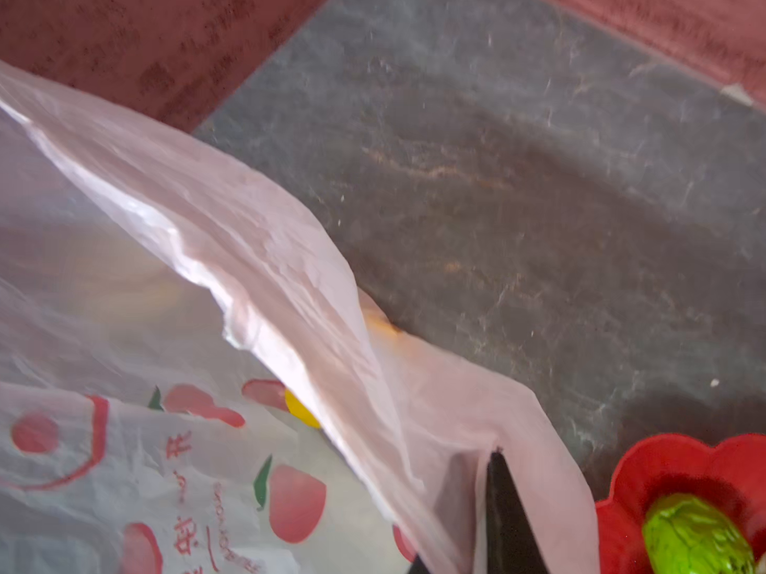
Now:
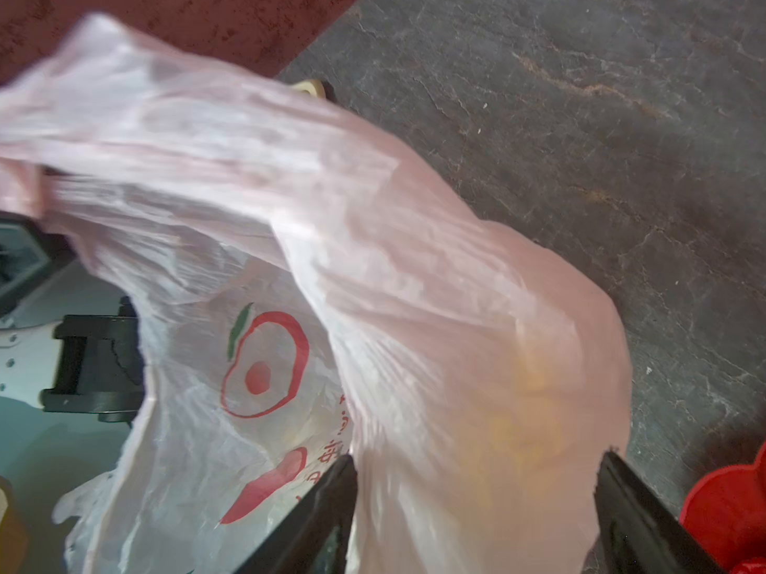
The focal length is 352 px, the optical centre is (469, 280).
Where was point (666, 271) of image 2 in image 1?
[522, 325]
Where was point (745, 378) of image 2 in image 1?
[603, 411]
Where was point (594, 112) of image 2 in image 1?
[441, 192]
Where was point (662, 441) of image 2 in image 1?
hidden
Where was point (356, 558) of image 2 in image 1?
out of view
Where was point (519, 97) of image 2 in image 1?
[373, 187]
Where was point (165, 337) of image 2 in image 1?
moved
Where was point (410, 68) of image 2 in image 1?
[267, 173]
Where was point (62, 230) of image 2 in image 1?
moved
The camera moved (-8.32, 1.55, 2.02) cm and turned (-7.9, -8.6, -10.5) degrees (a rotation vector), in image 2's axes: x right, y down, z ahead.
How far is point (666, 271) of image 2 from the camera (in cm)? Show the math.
Same point in image 1: (522, 325)
Lens distortion: small
With the camera's turn undone = (522, 325) rotated by (7.9, 8.6, 10.5) degrees = (572, 291)
Disparity in x = 572 - 666 = -94 px
Pixels from centre = 572 - 469 = 103 px
Depth = (focal length × move right - pixels from centre × move ahead) / disparity = (352 × (-8.32) - 103 × 2.02) / (-94) = (-2928.64 - 208.06) / (-94) = -3136.7 / (-94) = 33.4 cm
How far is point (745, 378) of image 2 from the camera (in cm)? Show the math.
Same point in image 1: (603, 411)
Lens distortion: small, but non-square pixels can throw off triangulation
Depth by eye ≈ 30.5 cm
